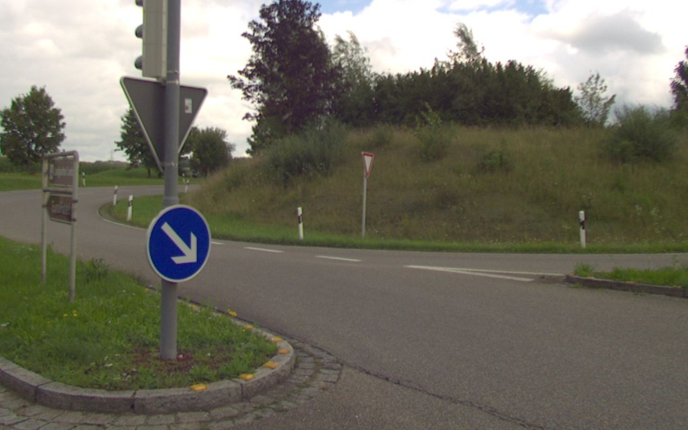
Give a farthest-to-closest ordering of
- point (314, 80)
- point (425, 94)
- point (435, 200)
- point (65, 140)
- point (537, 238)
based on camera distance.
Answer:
1. point (65, 140)
2. point (425, 94)
3. point (314, 80)
4. point (435, 200)
5. point (537, 238)

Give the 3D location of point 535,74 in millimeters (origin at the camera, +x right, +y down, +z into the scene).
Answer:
(10752, -7739, 36482)

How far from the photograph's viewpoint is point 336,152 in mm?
27554

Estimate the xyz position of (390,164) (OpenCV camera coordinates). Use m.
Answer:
(1.92, -2.05, 26.79)

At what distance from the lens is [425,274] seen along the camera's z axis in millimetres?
11774

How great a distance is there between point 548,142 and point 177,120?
52.3m

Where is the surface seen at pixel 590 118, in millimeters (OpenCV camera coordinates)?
(13826, -5301, 36784)

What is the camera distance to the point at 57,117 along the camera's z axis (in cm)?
5692

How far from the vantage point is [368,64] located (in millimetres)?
41150

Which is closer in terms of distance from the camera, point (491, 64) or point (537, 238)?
point (537, 238)

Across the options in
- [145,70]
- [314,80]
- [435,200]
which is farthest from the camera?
[314,80]

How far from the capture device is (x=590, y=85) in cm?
3699

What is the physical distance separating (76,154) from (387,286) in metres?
5.12

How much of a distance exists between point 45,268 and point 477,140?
22594mm

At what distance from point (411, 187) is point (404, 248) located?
22.8 feet

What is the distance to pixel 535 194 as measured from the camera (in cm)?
2343

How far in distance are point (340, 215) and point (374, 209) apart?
1275 millimetres

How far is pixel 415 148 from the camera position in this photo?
92.6 ft

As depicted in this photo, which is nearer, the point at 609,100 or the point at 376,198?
the point at 376,198

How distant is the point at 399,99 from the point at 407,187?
53.8 feet

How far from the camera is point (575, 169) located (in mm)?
25415

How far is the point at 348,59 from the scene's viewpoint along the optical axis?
41.0 meters

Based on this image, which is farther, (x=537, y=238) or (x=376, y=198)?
(x=376, y=198)
